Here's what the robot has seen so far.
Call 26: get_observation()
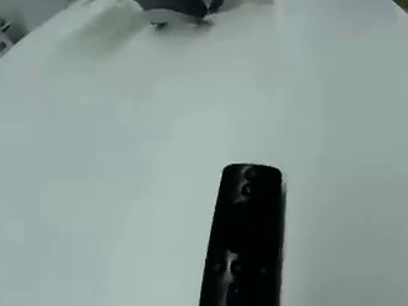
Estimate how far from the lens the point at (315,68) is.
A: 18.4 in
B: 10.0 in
B
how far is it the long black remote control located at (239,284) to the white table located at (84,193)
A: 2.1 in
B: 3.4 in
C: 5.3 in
C
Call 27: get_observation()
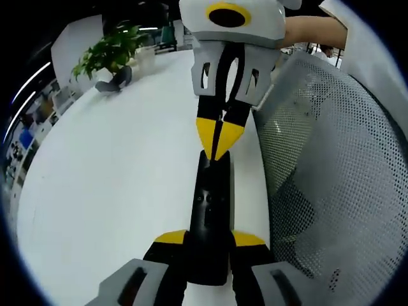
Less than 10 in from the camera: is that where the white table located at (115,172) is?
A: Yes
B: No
A
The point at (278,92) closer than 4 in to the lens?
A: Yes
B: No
B
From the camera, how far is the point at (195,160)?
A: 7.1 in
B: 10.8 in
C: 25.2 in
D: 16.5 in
A
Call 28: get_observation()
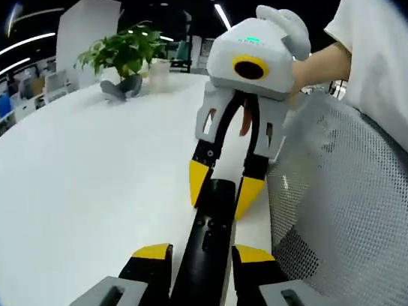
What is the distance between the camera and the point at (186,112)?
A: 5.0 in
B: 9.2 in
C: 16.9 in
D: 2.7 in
C
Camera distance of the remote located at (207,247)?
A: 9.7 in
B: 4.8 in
B
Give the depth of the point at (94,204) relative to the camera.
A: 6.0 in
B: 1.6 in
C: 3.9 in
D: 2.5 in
A
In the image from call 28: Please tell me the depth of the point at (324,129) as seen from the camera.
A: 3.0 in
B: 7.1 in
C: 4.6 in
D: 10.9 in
B
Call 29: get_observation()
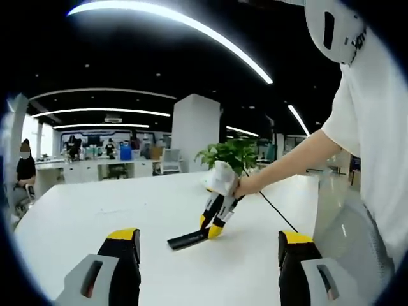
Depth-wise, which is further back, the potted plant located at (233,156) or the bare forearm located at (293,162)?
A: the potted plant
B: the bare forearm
A
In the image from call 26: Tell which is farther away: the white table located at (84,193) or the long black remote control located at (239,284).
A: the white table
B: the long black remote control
A
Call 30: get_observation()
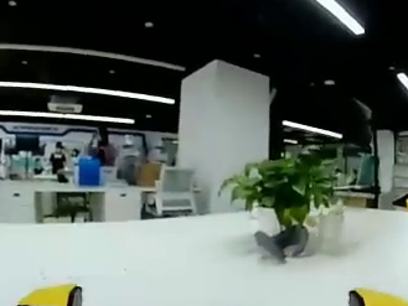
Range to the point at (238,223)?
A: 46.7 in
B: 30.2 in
A
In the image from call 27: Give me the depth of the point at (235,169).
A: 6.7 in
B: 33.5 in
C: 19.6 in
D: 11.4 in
A
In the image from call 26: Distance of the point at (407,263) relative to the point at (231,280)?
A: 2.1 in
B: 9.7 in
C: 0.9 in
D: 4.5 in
D
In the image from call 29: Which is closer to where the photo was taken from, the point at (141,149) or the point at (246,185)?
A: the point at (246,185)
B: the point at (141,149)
A
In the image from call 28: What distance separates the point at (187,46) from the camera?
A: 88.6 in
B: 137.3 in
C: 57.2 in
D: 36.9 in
C
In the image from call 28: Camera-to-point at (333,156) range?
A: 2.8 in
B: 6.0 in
B
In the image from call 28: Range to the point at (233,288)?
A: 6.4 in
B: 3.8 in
B
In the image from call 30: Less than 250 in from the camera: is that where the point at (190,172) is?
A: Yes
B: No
A
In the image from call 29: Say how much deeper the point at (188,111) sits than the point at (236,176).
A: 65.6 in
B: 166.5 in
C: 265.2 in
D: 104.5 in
D
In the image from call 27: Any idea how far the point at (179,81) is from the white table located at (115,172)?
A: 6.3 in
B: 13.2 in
B
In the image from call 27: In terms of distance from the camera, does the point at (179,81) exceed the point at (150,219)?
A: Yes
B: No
A
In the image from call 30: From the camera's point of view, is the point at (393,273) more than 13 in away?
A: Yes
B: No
A
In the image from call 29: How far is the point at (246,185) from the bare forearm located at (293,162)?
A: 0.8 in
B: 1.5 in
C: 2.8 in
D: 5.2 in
D
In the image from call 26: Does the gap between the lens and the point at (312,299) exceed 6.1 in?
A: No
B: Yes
A
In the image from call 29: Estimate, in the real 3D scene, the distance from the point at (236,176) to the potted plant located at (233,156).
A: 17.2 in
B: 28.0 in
A
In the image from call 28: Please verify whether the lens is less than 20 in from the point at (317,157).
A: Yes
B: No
A
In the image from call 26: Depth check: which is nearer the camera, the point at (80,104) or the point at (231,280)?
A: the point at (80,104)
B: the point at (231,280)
B
